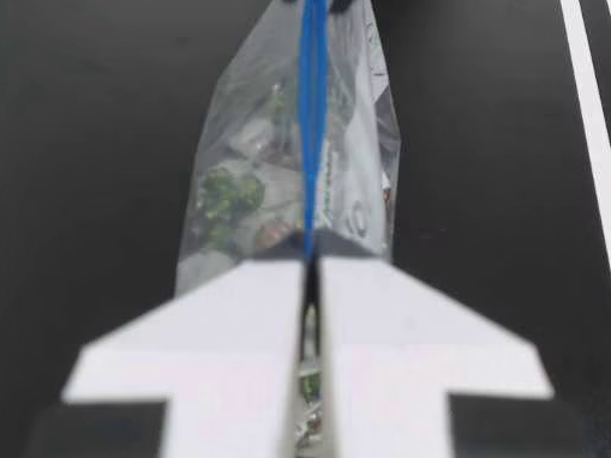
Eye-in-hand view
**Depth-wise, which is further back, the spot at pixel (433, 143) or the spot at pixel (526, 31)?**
The spot at pixel (526, 31)

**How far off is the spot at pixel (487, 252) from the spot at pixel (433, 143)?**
Around 0.065 m

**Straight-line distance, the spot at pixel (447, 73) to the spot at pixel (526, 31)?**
Around 0.063 m

